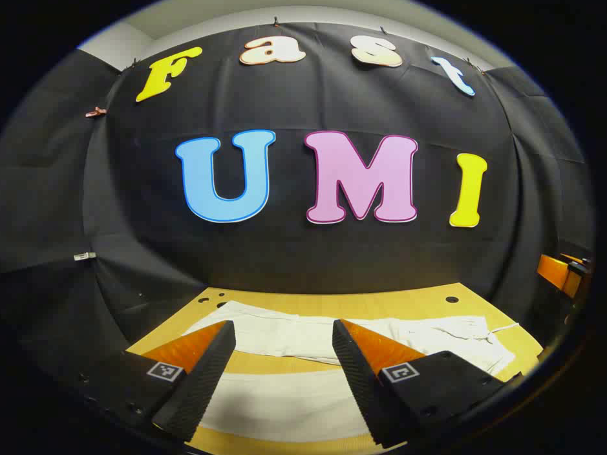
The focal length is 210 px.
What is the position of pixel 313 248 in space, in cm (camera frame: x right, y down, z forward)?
(3.3, 7.4, 63.9)

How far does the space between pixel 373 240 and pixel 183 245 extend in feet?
2.137

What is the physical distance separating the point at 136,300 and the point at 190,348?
0.873 meters

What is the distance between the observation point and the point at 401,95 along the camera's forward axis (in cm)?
50.7

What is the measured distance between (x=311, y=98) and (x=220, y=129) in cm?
30.5

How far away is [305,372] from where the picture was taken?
1.115ft

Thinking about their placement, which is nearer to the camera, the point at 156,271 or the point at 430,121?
the point at 430,121

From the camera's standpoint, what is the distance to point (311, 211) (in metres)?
0.592

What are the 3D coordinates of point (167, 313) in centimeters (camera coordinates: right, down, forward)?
(-60.3, 44.5, 70.8)

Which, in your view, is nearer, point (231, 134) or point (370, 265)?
point (231, 134)

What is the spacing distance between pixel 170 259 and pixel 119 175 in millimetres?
457

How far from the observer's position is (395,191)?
576mm

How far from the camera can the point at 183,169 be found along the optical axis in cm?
55.7

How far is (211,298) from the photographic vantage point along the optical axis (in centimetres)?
70.5

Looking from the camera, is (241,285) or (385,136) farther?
(241,285)

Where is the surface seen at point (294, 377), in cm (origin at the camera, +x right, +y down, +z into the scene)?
(-1.0, 35.3, 32.4)

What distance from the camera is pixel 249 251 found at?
2.135ft

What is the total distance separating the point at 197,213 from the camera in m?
0.589

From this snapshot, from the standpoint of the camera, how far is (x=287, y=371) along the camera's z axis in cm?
34.4

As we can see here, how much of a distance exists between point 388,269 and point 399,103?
2.126 feet

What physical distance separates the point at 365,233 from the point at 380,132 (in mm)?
360
